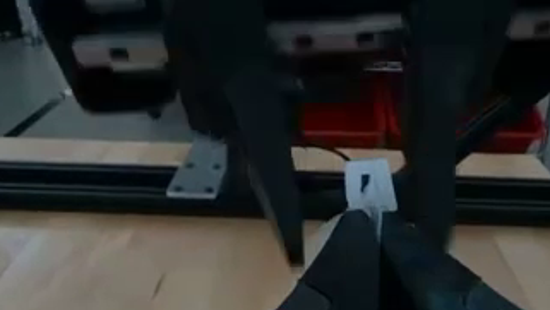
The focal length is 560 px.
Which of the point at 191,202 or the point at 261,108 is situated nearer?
the point at 261,108

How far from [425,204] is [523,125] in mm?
2006

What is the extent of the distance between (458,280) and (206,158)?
56.4cm

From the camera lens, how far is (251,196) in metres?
0.554

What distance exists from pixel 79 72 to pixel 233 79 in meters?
0.063

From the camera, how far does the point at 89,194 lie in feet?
1.867

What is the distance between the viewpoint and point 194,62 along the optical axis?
0.532 ft

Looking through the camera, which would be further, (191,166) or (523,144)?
(523,144)

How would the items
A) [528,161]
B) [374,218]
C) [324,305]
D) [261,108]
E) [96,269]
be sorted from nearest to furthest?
1. [324,305]
2. [374,218]
3. [261,108]
4. [96,269]
5. [528,161]

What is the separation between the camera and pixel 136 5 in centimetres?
17.2

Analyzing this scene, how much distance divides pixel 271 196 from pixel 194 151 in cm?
51.4

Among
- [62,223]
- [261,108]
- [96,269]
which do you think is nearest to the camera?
[261,108]

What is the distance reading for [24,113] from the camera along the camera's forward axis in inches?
121.46

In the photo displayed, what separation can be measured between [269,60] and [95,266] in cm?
38.5

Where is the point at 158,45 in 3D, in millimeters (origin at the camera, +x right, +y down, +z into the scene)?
(-38, -36, 185)

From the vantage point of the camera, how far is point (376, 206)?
0.354 ft

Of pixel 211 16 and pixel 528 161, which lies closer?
pixel 211 16

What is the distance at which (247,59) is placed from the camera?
0.513 feet

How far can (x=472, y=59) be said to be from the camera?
0.512 ft

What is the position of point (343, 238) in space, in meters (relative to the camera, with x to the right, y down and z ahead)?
(0.011, 0.014, 0.090)

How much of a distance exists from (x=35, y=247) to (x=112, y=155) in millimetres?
188

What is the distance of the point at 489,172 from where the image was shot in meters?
0.642

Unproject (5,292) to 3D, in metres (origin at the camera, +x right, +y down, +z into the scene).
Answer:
(-0.211, 0.108, 0.457)
